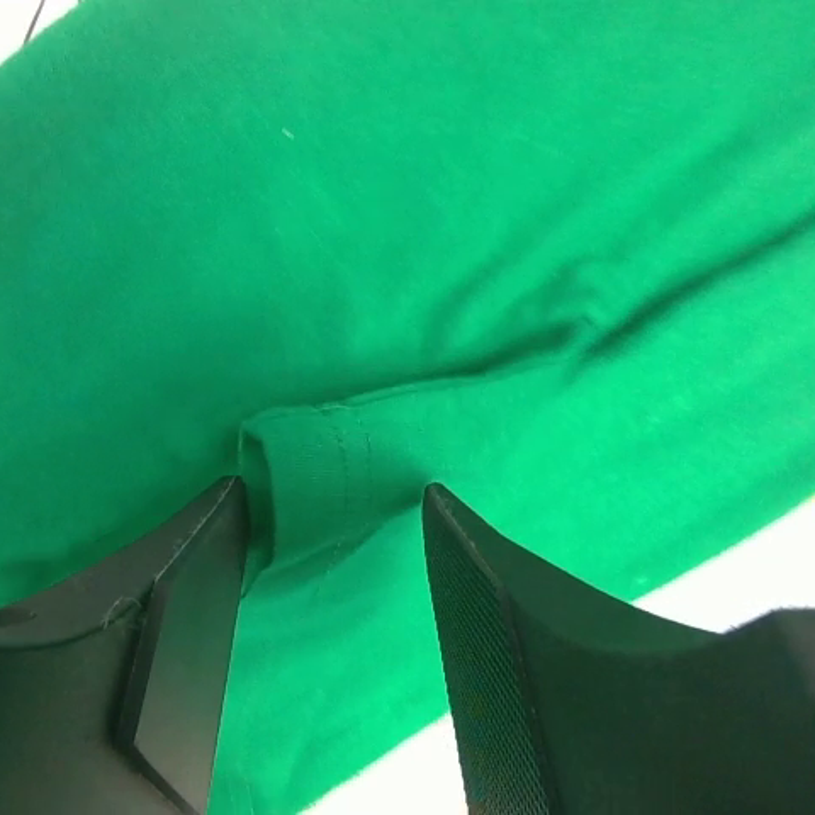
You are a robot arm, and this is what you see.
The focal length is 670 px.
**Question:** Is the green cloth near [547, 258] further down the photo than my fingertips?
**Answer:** No.

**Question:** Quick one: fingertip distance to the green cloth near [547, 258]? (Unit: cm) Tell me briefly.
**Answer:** The separation between the fingertips and the green cloth near [547, 258] measures 7.5 cm.

